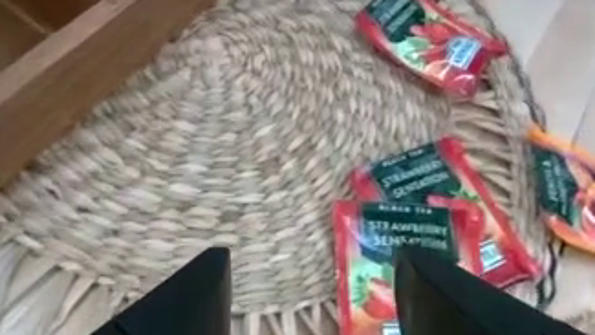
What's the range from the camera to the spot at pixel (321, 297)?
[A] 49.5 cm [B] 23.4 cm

[B] 23.4 cm

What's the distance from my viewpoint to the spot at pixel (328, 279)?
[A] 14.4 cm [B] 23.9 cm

[B] 23.9 cm

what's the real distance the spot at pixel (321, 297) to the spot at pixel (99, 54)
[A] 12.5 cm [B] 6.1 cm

[A] 12.5 cm

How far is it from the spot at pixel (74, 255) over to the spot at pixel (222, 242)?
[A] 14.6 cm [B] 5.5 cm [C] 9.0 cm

[B] 5.5 cm

